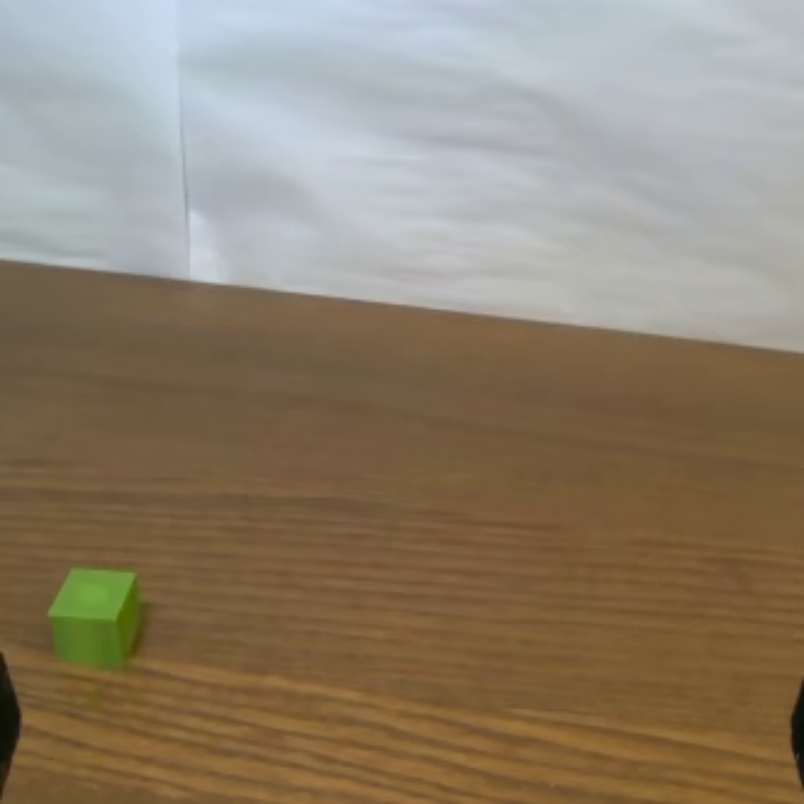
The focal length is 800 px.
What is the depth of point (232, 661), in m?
0.32
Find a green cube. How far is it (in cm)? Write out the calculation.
Position in the image: (93, 612)
Endpoints: (91, 663), (98, 571)
Size in the image = √((98 − 91)² + (663 − 571)²) = 92 px
Real size ≈ 3.6 cm
Distance from the camera = focal length × real size ÷ size in the image = 800 × 3.6 ÷ 92 = 31.3 cm
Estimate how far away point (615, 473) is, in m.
0.46
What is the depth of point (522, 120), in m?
0.55
